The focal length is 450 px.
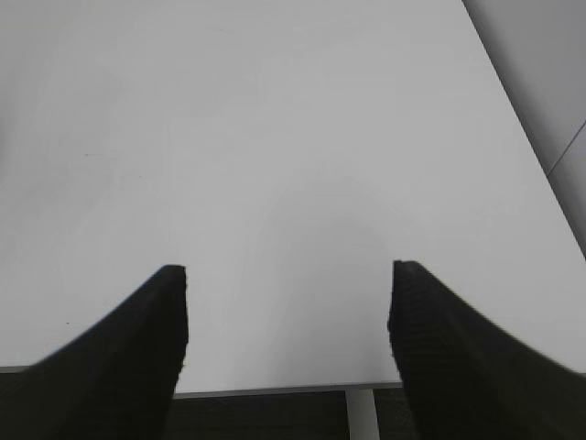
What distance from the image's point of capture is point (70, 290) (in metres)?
0.36

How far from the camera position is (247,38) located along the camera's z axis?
547mm

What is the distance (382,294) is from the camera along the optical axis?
1.161ft

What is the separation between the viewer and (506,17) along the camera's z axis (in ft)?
1.78

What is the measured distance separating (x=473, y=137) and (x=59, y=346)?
0.41 m

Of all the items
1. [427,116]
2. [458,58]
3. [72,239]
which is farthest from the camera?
[458,58]

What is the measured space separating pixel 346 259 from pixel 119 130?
0.27 m

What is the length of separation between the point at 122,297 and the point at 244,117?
0.709 ft

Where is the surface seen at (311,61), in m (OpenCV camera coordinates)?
(0.019, -0.163, 0.520)

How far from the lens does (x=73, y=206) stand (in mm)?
410

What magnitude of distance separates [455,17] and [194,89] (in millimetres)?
332

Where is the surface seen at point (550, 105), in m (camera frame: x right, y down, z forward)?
(0.265, -0.101, 0.469)

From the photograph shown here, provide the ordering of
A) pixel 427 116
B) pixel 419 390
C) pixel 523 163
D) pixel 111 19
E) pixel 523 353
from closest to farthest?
pixel 523 353, pixel 419 390, pixel 523 163, pixel 427 116, pixel 111 19

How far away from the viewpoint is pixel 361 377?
31.9 centimetres

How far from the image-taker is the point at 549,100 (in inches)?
18.53

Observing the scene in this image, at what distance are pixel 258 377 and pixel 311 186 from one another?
0.17 meters

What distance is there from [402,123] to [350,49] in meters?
0.13

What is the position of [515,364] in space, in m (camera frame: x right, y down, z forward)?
(0.036, 0.026, 0.074)

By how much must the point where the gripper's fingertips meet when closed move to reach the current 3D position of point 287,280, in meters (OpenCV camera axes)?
(-0.005, 0.037, 0.242)

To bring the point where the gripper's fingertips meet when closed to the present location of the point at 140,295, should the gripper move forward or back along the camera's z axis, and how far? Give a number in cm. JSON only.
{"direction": "back", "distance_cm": 2.3}

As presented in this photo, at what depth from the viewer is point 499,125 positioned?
45.6 cm

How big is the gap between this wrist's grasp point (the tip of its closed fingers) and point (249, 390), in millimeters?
227

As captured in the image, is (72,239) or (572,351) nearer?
(572,351)

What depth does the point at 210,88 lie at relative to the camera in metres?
0.50

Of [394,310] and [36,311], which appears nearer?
[394,310]

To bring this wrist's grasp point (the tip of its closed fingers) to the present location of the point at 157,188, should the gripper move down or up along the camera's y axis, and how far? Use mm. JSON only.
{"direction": "up", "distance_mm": 39}
